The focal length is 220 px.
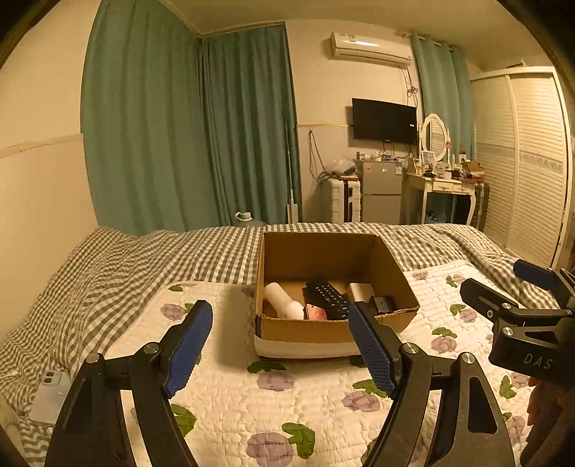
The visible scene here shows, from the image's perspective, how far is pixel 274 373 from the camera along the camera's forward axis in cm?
26.7

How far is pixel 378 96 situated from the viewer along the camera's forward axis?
1.72m

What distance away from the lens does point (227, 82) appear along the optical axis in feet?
6.00

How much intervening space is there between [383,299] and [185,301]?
0.34m

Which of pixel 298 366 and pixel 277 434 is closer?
pixel 277 434

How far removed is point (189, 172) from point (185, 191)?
0.20m

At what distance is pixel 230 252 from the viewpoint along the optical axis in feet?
1.75

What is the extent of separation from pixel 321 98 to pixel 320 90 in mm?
92

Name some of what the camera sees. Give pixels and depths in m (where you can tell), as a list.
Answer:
- white bottle (283, 296): 0.354 m
- open cardboard box (298, 328): 0.238 m
- white block (360, 290): 0.378 m
- black remote control (329, 294): 0.359 m
- white phone (50, 391)
- checked sheet (143, 259): 0.504 m

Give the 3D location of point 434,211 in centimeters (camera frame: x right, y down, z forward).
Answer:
(169.0, -37.6, 195.7)

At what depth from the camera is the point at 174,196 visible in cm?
144.7

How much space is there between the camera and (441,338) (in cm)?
26.9

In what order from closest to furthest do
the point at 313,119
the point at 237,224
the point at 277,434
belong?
the point at 277,434 → the point at 237,224 → the point at 313,119

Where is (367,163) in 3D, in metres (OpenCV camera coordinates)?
(0.762, -0.706, 1.698)

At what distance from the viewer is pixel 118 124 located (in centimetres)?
81.3

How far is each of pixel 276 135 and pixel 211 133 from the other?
2.212 feet

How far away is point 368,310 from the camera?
0.10 metres

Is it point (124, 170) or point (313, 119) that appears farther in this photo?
point (313, 119)
